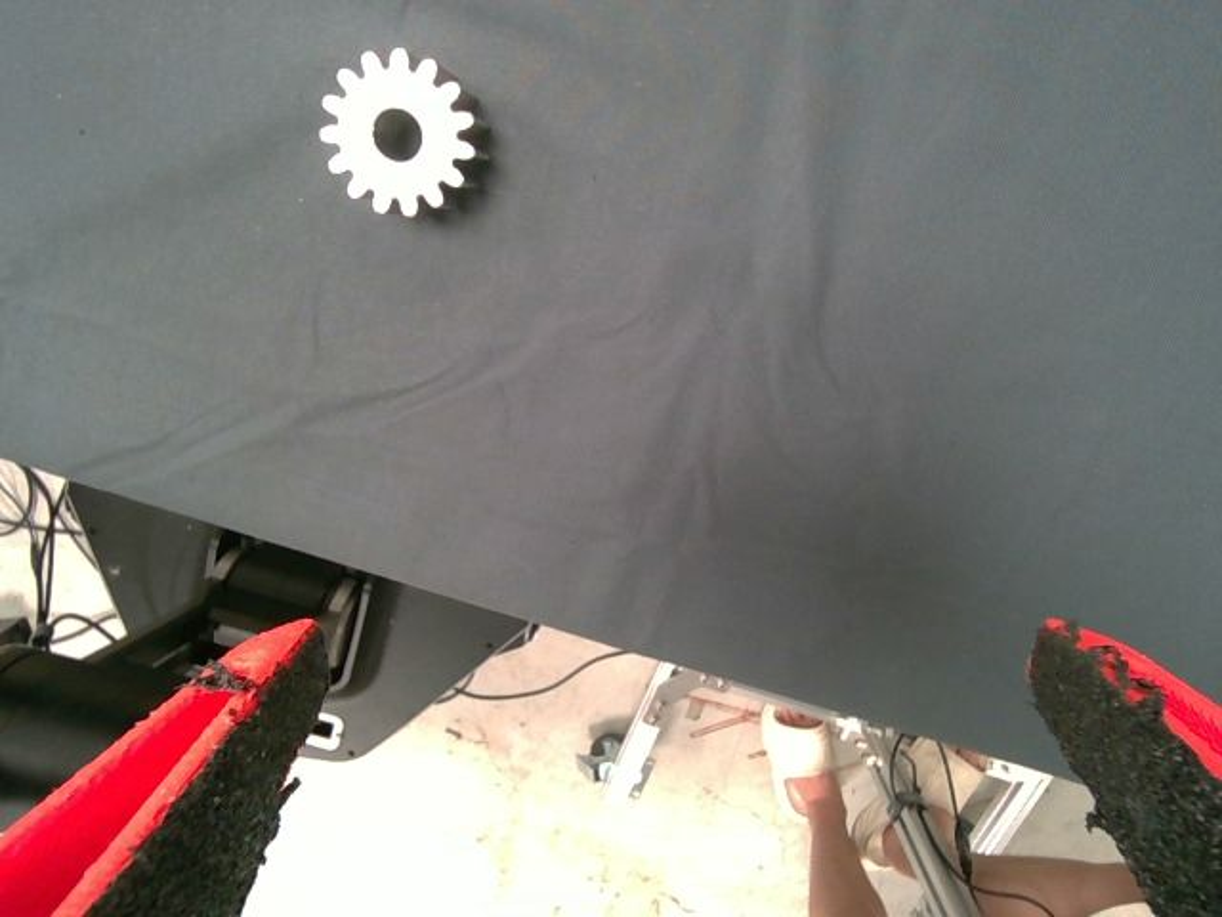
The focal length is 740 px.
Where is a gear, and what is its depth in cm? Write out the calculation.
Location: (396, 132)
Opposite edges: (352, 176), (448, 80)
Span in pixels = √((448 − 352)² + (176 − 80)²) = 136 px
True span ≈ 4.7 cm
Depth = focal length × true span ÷ span in pixels = 740 × 4.7 ÷ 136 = 25.6 cm
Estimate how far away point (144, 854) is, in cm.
6.1
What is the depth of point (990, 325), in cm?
29.9
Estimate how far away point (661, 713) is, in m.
1.192
